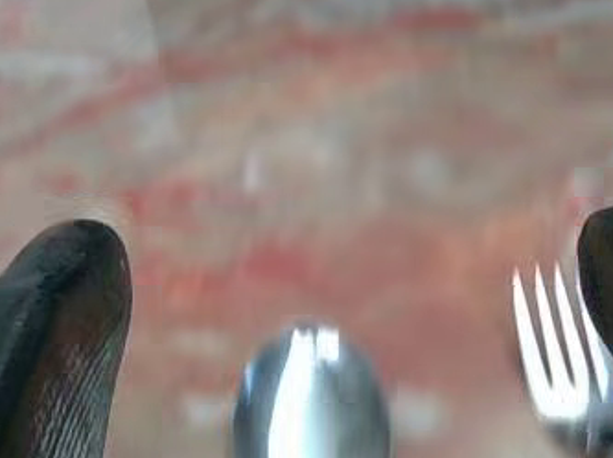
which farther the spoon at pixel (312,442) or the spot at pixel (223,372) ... the spot at pixel (223,372)
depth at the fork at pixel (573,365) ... 21.2cm
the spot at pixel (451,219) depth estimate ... 28.2cm
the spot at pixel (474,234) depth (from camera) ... 27.4cm
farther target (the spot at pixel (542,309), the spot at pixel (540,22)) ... the spot at pixel (540,22)
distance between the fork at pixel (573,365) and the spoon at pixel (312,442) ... 8.0cm
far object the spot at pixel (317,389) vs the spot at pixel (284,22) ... the spot at pixel (284,22)
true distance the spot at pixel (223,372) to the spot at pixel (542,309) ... 9.9cm
